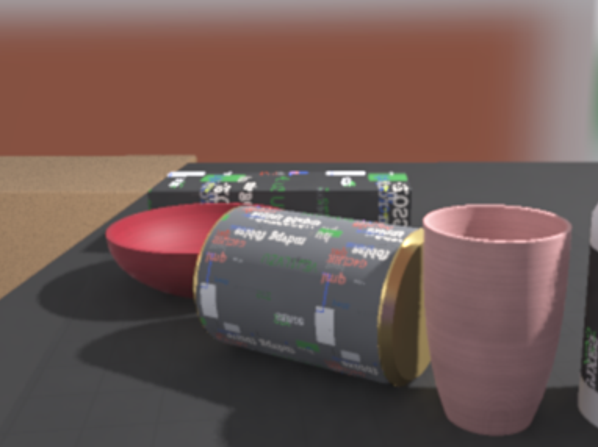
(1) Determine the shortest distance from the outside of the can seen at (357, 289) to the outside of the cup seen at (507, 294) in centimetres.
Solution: 0.8 centimeters
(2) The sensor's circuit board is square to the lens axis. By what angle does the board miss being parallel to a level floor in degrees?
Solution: 75 deg
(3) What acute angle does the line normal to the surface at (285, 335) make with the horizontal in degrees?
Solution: 17 deg
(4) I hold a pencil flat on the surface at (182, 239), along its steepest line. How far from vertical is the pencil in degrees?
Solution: 42 deg
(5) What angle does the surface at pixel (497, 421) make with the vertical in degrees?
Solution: 18 deg
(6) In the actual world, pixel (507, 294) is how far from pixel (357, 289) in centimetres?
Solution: 6.8 centimeters
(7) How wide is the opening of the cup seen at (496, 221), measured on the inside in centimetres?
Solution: 5.6 centimeters
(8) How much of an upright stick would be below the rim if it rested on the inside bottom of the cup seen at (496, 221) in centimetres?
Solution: 8.1 centimeters
